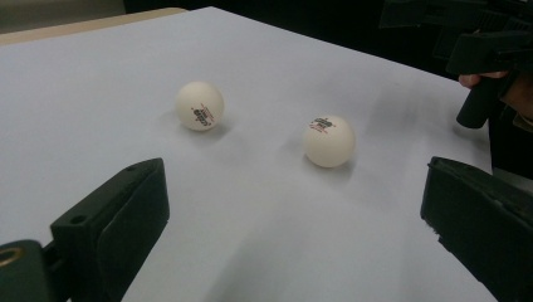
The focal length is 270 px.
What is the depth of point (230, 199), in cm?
18.3
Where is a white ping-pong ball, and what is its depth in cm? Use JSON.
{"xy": [199, 97], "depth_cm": 20.9}
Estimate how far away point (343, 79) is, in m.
0.355
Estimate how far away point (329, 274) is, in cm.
15.2
